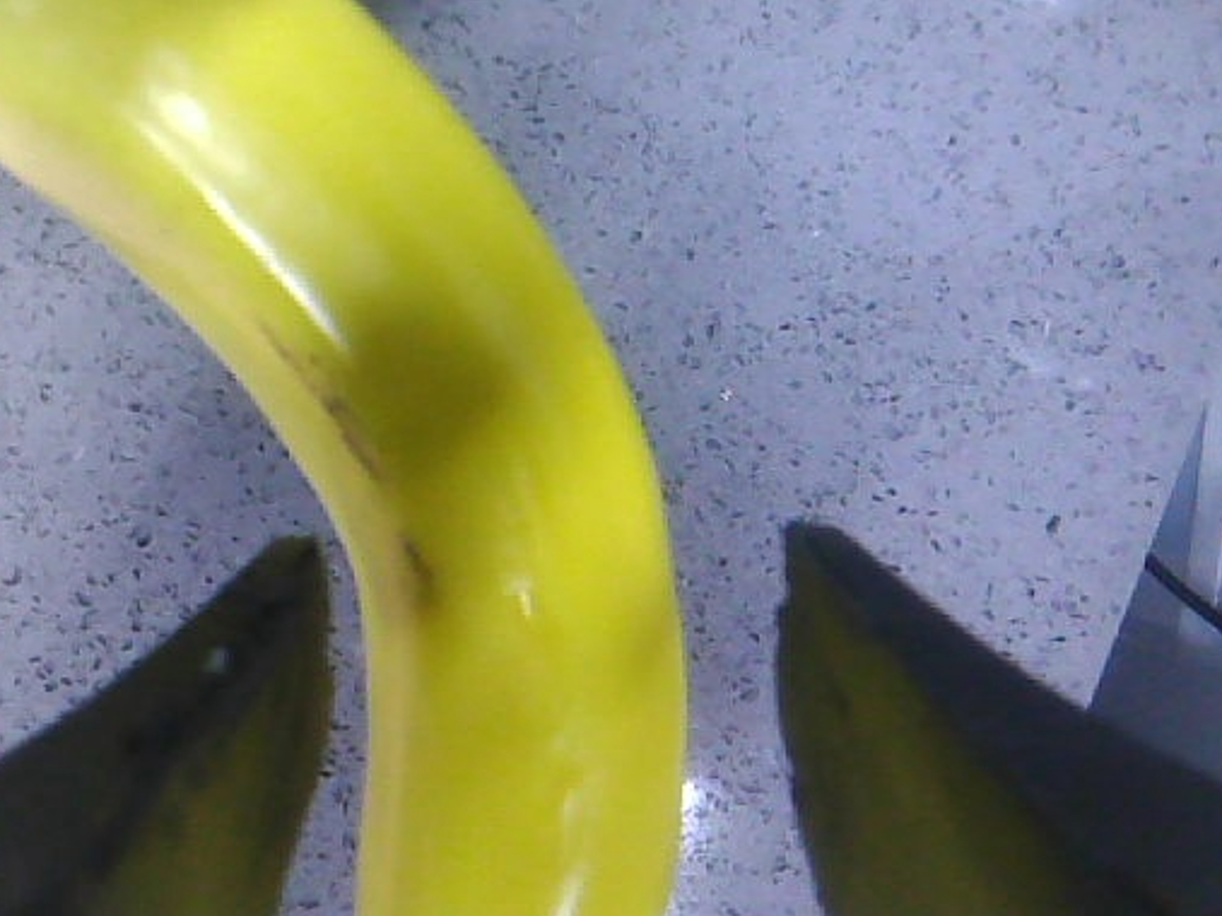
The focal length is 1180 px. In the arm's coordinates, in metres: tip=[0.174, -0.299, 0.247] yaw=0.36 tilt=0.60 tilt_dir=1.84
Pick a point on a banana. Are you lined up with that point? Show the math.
Banana: pixel (162, 63)
Spot straight below the gripper: (542, 673)
Gap right in the image ≈ -0.033 m
Gap up in the image ≈ 0.043 m
Image right, in the arm's axes = (cos(yaw), sin(yaw)) = (cos(0.36), sin(0.36)) = (0.936, 0.352)
Image up, in the arm's axes = (-sin(yaw), cos(yaw)) = (-0.352, 0.936)
Move = gap right · image right + gap up · image up = -0.033 · (0.936, 0.352) + 0.043 · (-0.352, 0.936) = (-0.046, 0.029) m
New position = tip + move = (0.174, -0.299) + (-0.046, 0.029) = (0.128, -0.270) m
Distance to move = √((-0.046)² + 0.029²) = 0.054 m
Lined up (within 0.02 m)? 0.054 ≥ 0.02, so no
